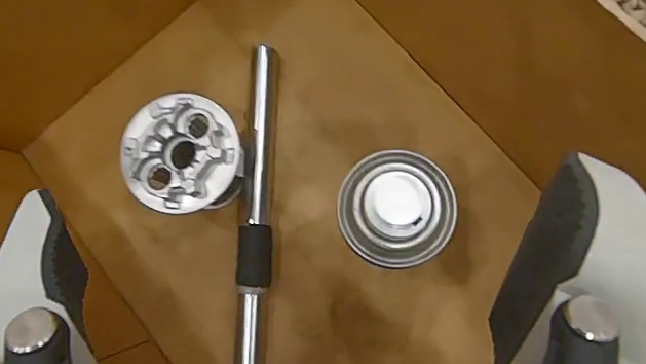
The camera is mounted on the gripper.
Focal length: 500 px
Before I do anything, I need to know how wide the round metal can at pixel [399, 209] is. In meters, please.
From the image, the width of the round metal can at pixel [399, 209] is estimated at 0.064 meters.
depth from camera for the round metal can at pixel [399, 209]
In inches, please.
The camera sees the round metal can at pixel [399, 209] at a depth of 10.5 inches.
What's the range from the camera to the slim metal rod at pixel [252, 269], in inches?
Looking through the camera, the slim metal rod at pixel [252, 269] is about 10.3 inches away.
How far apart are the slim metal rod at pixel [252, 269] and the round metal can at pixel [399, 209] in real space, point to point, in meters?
Measured in 3D, the distance from the slim metal rod at pixel [252, 269] to the round metal can at pixel [399, 209] is 0.083 meters.
